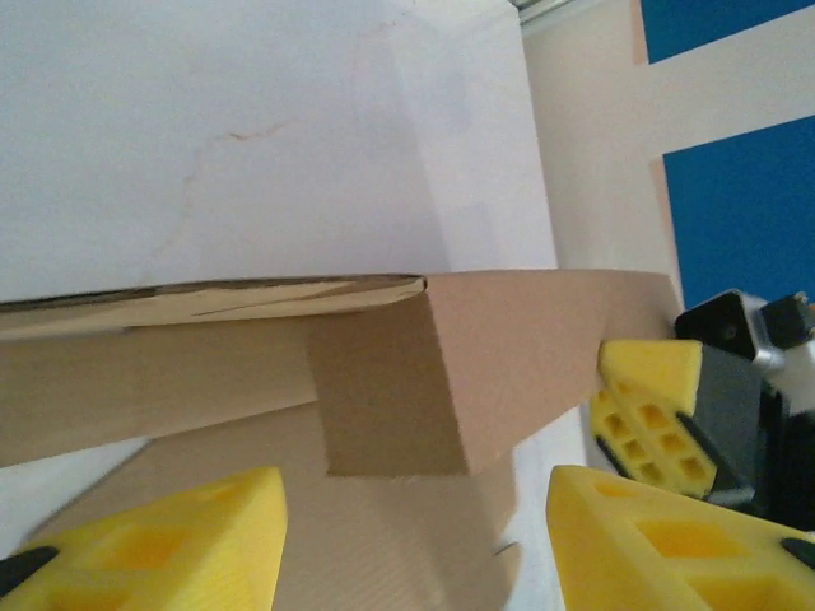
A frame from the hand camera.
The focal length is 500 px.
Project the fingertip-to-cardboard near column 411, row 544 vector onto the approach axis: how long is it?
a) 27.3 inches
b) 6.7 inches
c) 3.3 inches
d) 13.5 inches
b) 6.7 inches
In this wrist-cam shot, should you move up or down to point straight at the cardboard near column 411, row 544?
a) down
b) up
a) down
